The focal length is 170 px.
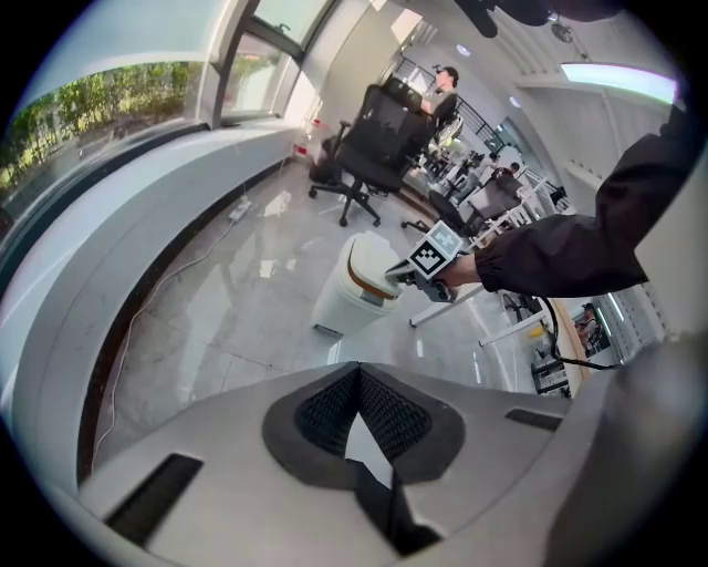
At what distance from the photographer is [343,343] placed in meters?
0.75

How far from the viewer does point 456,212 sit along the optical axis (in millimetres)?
1443

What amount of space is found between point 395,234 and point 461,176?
4.02m

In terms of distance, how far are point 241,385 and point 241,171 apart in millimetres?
1111

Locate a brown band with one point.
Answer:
(364, 285)

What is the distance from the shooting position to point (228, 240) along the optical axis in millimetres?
727

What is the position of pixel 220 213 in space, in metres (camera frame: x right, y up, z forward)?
(-0.774, 0.394, 0.774)

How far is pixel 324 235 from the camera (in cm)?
108.1

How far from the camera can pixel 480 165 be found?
3.01m

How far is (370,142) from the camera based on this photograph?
1.11 m

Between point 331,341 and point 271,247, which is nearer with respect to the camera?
point 331,341

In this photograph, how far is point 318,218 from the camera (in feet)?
3.77

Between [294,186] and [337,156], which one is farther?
[294,186]

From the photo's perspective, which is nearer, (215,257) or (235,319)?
(235,319)

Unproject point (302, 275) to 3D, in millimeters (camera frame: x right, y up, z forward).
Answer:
(-272, 33, 840)

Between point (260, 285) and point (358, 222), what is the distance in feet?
3.19

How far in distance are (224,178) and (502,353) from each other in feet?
9.41

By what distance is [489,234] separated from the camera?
9.275 ft
